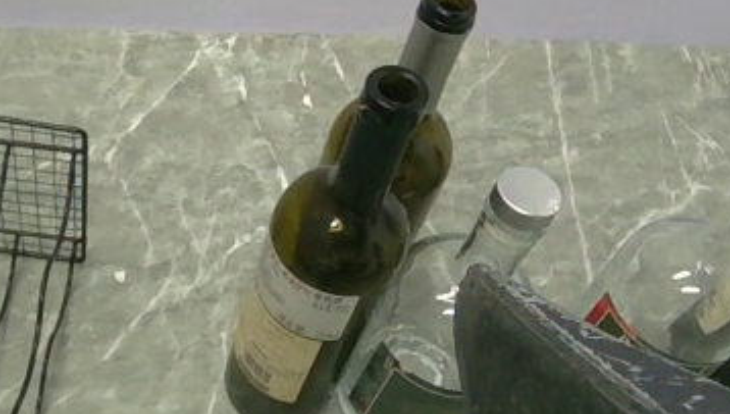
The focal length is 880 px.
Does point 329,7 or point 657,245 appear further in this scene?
point 329,7

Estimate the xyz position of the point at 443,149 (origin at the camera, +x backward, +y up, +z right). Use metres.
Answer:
(-0.521, 0.033, 0.043)

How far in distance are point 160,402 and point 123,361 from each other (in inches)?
1.53

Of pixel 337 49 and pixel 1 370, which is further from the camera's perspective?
pixel 337 49

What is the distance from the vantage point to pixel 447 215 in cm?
75.7

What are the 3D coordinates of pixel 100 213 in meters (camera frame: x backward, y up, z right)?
(-0.662, -0.005, -0.205)

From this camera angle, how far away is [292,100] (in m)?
0.793

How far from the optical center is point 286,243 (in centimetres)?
46.0

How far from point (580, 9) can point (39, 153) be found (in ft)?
1.812

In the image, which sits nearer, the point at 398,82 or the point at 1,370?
the point at 398,82

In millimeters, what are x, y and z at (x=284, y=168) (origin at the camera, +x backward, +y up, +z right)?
(-741, 33, -70)

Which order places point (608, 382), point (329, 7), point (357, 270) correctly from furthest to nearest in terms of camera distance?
point (329, 7) > point (357, 270) > point (608, 382)

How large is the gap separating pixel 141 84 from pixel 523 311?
2.238ft

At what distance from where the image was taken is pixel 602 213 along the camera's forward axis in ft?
2.640

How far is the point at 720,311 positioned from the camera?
57.0cm

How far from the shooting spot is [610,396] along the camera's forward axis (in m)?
0.095

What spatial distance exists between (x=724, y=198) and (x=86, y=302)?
1.913 feet

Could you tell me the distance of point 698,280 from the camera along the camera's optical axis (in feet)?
1.864

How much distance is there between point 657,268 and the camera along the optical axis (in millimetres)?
576

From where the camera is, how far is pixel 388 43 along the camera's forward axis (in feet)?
2.871

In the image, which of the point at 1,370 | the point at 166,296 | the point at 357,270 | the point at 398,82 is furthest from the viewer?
the point at 166,296

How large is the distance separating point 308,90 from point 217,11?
0.379 ft

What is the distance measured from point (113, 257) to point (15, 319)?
0.086 m
